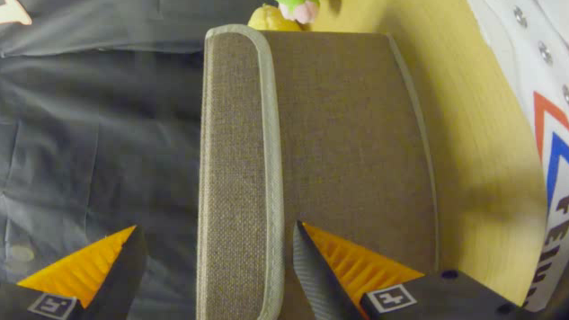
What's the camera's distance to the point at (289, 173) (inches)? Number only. 7.1
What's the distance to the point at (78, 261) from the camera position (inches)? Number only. 3.7
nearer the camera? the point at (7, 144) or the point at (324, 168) point at (324, 168)
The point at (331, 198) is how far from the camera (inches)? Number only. 7.2
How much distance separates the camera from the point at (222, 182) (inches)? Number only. 6.6
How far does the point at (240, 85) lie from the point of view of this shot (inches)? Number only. 7.4
